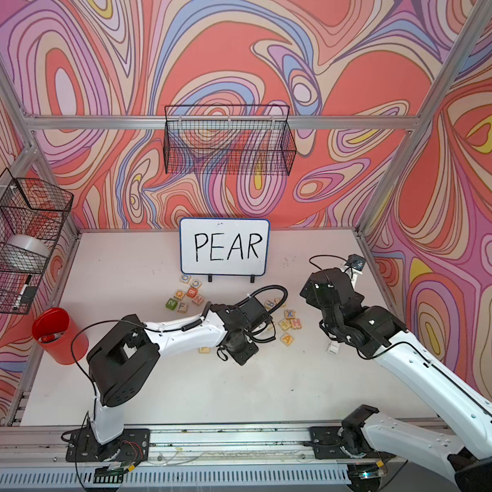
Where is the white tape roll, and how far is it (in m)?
(22, 252), 0.712 m
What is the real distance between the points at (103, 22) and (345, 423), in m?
1.125
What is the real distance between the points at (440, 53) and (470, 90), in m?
0.129
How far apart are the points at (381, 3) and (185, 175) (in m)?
0.689
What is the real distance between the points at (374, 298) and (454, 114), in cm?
58.0
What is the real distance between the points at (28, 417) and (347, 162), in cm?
126.4
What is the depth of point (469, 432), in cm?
41.3
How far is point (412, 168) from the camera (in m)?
0.973
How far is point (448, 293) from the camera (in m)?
0.819
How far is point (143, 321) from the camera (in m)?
0.512
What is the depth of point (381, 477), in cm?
71.4
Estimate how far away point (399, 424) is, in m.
0.590
